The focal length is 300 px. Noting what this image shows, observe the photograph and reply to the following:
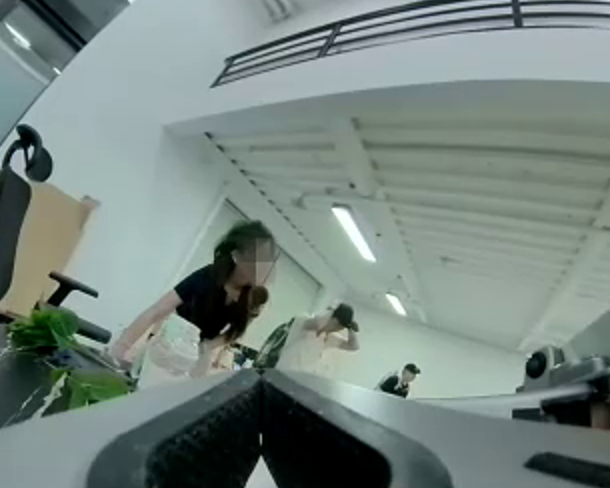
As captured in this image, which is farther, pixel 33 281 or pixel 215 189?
pixel 215 189

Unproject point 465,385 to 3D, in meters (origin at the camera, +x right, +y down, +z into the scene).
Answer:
(2.966, 2.577, 5.113)

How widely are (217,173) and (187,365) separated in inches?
139.41

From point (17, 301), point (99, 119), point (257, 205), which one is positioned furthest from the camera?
point (257, 205)

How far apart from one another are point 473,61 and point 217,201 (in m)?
3.166

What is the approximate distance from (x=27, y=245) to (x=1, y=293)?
75.65 inches

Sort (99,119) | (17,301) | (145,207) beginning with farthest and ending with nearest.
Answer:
1. (145,207)
2. (99,119)
3. (17,301)

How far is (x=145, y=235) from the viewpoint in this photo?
3.065 m

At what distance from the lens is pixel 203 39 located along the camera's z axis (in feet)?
10.272

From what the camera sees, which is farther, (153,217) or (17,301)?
(153,217)

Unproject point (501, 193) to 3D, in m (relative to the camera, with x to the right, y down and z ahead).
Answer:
(1.655, -0.402, 2.349)

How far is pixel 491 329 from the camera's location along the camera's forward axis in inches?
196.50

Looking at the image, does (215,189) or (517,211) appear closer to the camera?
(517,211)

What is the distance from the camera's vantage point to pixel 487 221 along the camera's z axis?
2.735 metres

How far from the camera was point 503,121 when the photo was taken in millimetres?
1775

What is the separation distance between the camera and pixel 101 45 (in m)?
2.244

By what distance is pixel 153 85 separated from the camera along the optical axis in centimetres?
278.4

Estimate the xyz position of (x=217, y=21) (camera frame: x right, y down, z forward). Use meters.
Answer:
(-1.065, -2.910, 3.212)

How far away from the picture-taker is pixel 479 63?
140.6 centimetres

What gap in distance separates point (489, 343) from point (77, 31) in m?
7.726

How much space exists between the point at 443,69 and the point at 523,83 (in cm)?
44.1

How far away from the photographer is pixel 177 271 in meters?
3.475

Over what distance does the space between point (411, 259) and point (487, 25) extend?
2.919 meters
